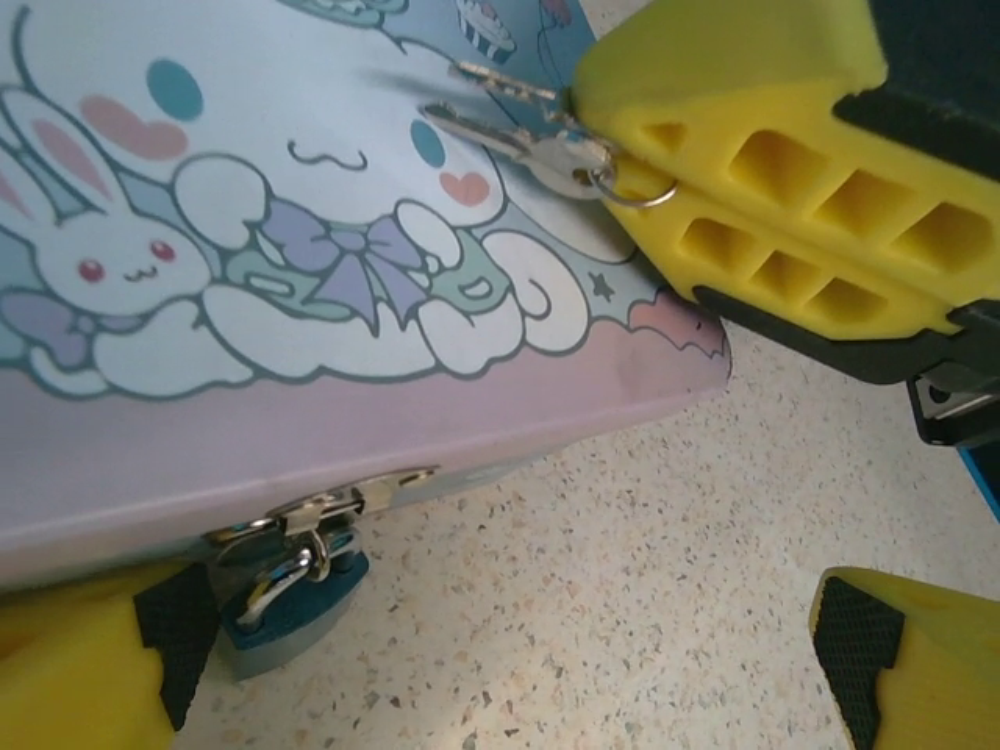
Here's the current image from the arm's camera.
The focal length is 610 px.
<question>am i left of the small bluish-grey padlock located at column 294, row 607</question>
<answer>no</answer>
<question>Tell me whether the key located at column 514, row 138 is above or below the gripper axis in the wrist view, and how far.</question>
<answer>up by 0.063 meters</answer>
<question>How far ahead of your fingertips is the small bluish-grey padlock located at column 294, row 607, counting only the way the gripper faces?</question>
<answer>0.011 meters</answer>
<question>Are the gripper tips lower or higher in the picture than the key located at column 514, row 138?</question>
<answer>lower</answer>
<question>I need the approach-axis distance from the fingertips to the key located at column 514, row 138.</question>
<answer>0.034 meters</answer>
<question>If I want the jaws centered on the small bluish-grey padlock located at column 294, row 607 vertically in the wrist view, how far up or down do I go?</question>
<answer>down by 0.016 meters</answer>
